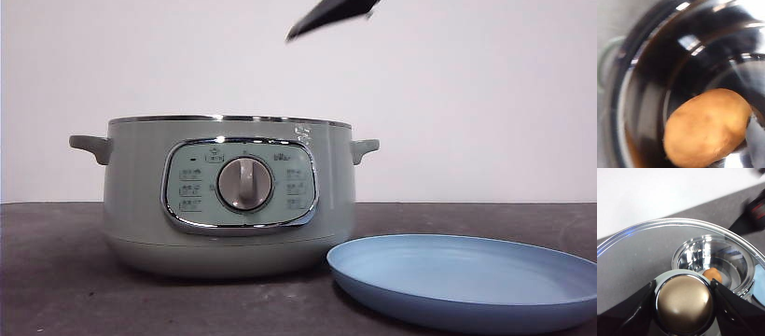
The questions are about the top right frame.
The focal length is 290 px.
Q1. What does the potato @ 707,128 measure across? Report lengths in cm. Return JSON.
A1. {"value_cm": 5.9}

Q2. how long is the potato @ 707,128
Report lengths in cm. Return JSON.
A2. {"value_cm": 8.9}

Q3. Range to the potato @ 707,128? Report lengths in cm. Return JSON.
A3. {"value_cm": 25.7}

